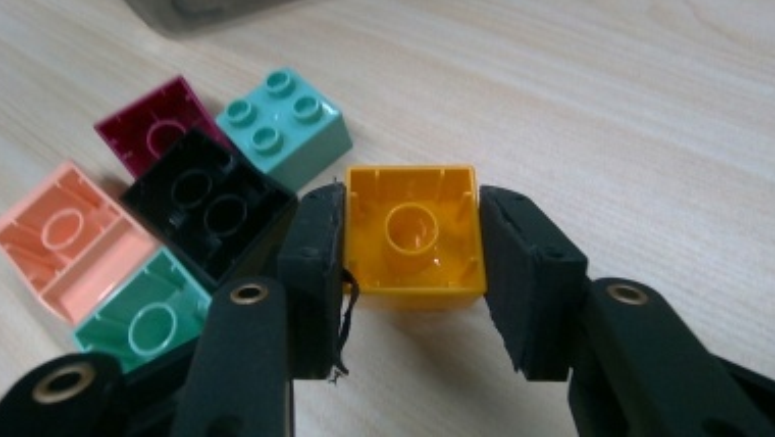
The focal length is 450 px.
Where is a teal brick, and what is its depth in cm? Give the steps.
Pixel: (284, 125)
Opposite edges: (254, 90), (323, 168)
Span in the image = √((323 − 254)² + (168 − 90)²) = 104 px
True span ≈ 3.5 cm
Depth = focal length × true span / span in the image = 450 × 3.5 / 104 = 15.1 cm
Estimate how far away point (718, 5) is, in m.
0.161
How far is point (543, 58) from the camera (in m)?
0.162
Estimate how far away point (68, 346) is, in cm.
13.7
